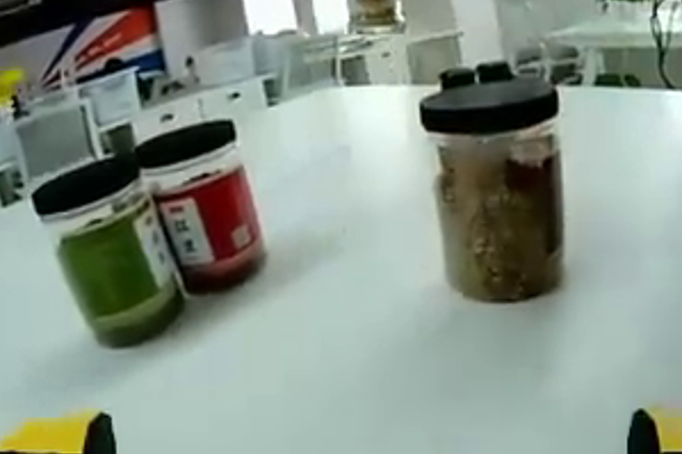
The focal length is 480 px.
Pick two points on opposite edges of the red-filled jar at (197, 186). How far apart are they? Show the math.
Real size ≈ 13.1 cm
Opposite edges: (182, 128), (224, 289)
Apparent size = √((224 - 182)² + (289 - 128)²) = 166 px
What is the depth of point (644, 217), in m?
0.34
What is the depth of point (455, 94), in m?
0.29
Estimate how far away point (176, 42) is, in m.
6.00
